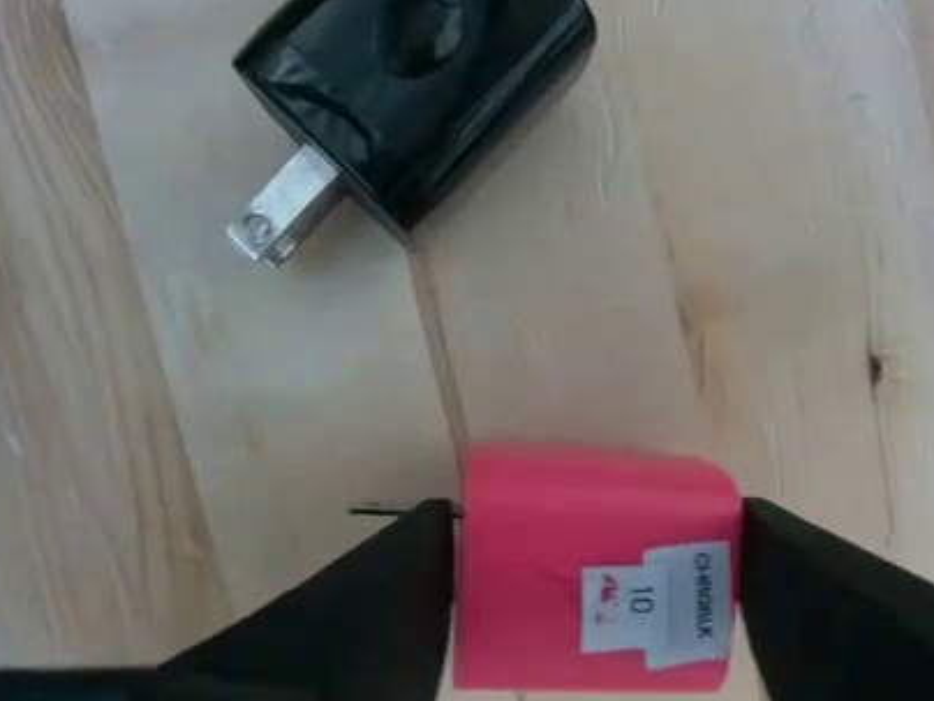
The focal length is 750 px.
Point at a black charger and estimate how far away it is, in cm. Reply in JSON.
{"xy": [396, 68], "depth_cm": 9.4}
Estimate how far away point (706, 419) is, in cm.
13.4
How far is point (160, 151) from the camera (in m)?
0.122
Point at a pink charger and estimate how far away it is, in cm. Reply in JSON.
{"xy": [597, 600], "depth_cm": 10.1}
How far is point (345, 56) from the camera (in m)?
0.093
